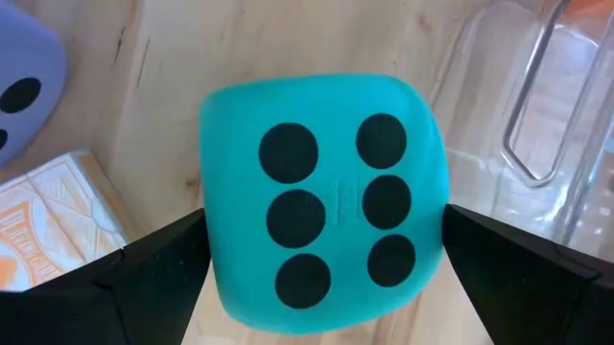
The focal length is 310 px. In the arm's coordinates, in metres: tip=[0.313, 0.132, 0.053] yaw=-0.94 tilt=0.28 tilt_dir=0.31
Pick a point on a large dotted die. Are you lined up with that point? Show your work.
Large dotted die: at (324, 175)
Where the gripper would land: (335, 224)
Offset right in the image ≈ -0.006 m
Offset up in the image ≈ 0.018 m
Image right, in the arm's axes = (cos(yaw), sin(yaw)) = (cos(-0.94), sin(-0.94)) = (0.590, -0.808)
Image up, in the arm's axes = (-sin(yaw), cos(yaw)) = (0.808, 0.590)
Move = offset right · image right + offset up · image up = -0.006 · (0.590, -0.808) + 0.018 · (0.808, 0.590) = (0.011, 0.015) m
Goal = tip + move = (0.313, 0.132) + (0.011, 0.015) = (0.324, 0.147) m
Distance to move = √(0.011² + 0.015²) = 0.019 m
Lined up (within 0.02 m)? 0.019 < 0.02, so yes
